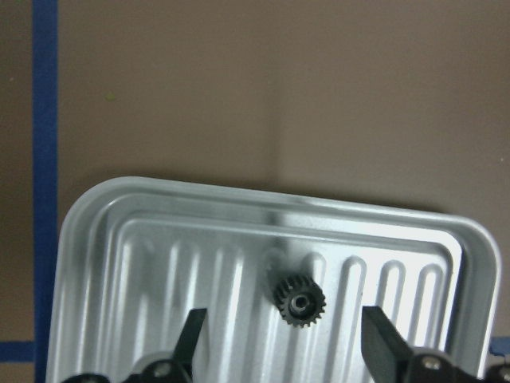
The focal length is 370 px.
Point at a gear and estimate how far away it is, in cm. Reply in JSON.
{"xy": [300, 299], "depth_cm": 16.6}
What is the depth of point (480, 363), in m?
0.182
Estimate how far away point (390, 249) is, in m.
0.179
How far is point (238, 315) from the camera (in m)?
0.171
